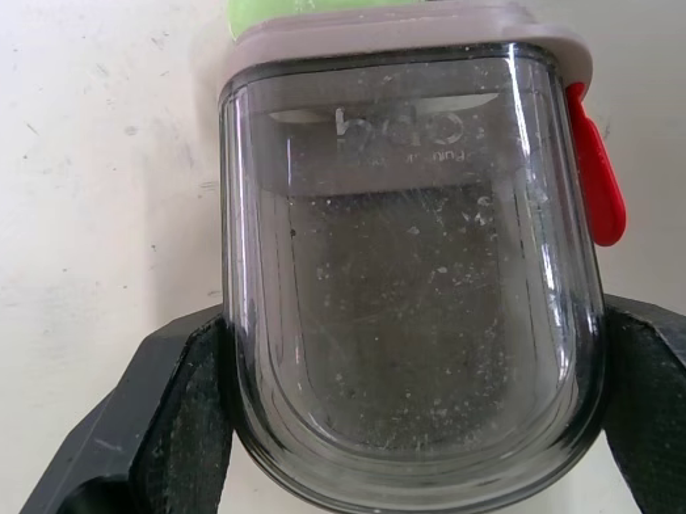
Need depth of the spot at pixel (60, 55) from the camera. Measure in millimeters. Leave out the unit.
154

What's the distance from my viewpoint to the red latch located at (596, 169)? Measure in millimeters. Leave out the unit.
95

How much distance separates the camera from the spot at pixel (74, 321)? Measure in millimeters. Leave out the unit.
125

How distant is the spot at pixel (89, 354) from the red latch located at (596, 169)? Measure in millimeters. Leave out the unit.
117

